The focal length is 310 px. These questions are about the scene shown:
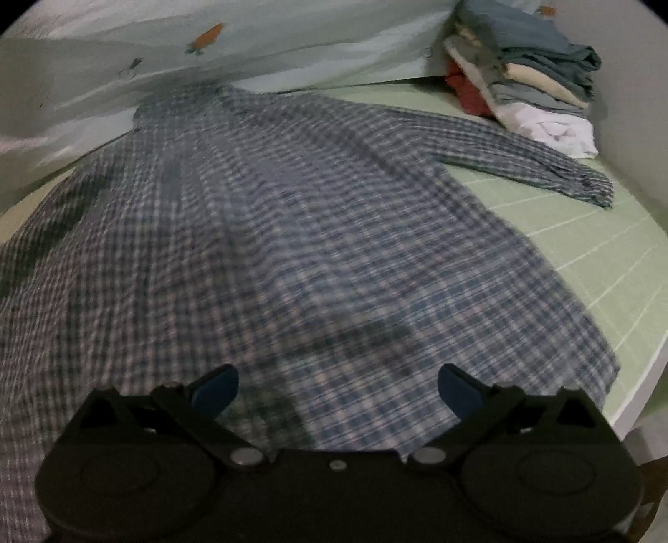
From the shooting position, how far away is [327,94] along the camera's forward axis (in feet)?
1.63

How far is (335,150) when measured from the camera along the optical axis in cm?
34.5

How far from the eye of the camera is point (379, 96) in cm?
50.5

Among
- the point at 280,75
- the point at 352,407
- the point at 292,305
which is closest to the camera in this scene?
the point at 352,407

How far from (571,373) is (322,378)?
177 mm

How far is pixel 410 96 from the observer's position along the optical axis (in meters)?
0.52

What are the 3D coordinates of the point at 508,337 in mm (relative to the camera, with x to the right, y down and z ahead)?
(118, 32, 196)

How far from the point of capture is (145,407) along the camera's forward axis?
0.07m

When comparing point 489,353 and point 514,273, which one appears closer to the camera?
point 489,353

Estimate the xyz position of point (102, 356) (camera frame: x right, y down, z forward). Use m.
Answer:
(-0.168, 0.045, 0.169)

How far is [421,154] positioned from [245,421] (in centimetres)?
30.7

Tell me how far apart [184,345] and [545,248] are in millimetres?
322

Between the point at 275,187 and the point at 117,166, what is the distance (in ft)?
0.82

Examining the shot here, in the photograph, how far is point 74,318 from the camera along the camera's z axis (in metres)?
0.18

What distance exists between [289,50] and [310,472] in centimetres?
57.2

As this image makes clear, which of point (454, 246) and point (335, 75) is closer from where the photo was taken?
point (454, 246)

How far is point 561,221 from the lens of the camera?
28.7 centimetres

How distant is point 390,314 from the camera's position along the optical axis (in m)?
0.20

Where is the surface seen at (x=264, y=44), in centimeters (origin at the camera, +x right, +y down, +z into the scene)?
(-12.3, -40.0, 37.5)

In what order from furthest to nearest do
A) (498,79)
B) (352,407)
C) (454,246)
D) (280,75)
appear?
(280,75) → (498,79) → (454,246) → (352,407)

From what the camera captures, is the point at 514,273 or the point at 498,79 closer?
the point at 514,273

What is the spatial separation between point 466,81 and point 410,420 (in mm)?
627

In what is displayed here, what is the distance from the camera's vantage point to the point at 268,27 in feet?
1.14
